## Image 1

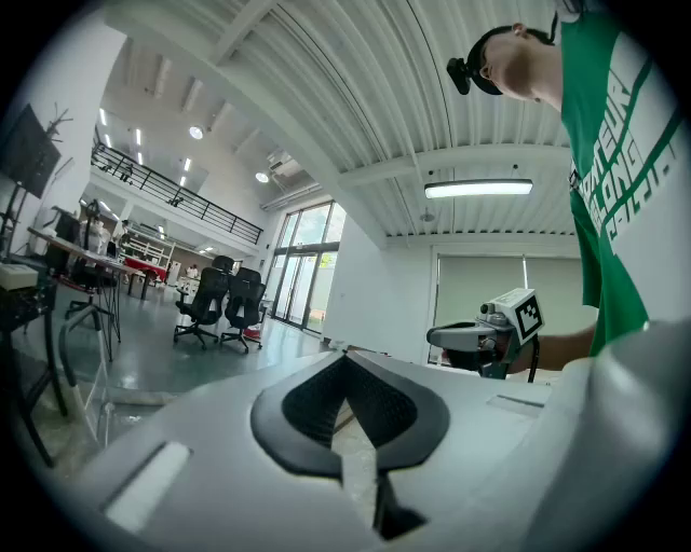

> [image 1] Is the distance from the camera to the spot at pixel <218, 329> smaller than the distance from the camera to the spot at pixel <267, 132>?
No.
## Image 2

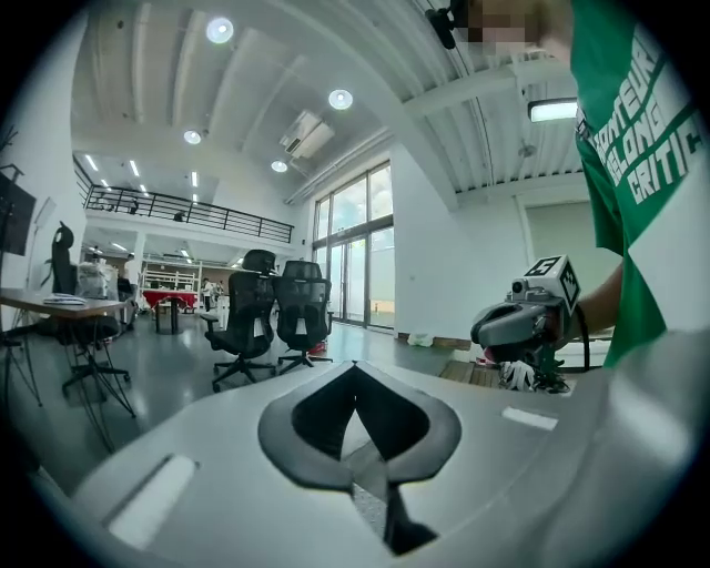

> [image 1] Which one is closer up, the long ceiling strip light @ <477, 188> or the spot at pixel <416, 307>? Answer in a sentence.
It's the long ceiling strip light @ <477, 188>.
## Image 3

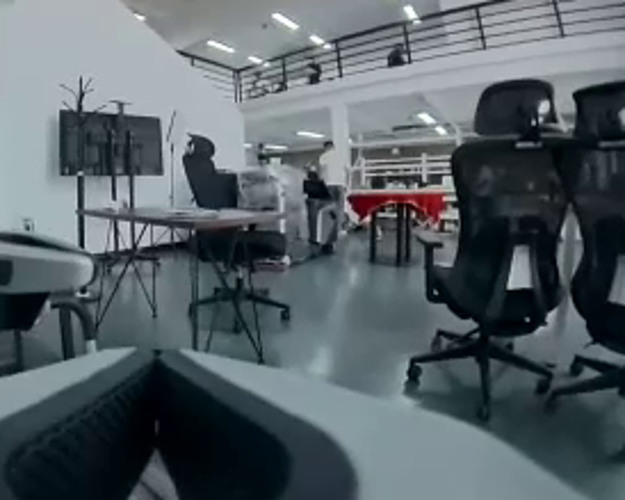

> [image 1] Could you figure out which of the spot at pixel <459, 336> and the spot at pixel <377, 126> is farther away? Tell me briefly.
Probably the spot at pixel <377, 126>.
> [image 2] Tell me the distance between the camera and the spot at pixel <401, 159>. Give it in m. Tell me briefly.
3.31 m or so.
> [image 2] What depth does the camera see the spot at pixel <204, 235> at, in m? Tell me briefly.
4.04 m.
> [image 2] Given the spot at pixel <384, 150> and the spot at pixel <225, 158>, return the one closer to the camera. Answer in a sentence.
The spot at pixel <384, 150> sits closer.
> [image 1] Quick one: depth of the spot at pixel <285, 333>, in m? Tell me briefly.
Roughly 3.73 m from the viewpoint.
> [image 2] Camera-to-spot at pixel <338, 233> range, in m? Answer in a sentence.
I'd say 5.01 m.
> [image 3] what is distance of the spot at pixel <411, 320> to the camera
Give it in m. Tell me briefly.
2.36 m, roughly.
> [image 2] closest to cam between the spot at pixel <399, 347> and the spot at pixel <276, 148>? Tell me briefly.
Looks like the spot at pixel <399, 347>.
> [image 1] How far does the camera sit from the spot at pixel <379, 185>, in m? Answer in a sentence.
It's about 2.08 m away.
